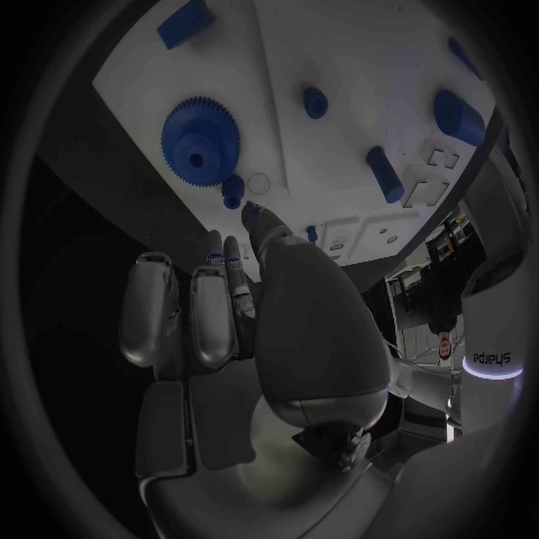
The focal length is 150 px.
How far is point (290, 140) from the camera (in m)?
0.093
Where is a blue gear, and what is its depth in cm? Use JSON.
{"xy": [200, 134], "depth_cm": 7.7}
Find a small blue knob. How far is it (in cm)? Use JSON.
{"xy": [233, 186], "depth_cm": 12.2}
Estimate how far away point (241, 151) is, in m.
0.110
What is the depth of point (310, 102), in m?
0.061
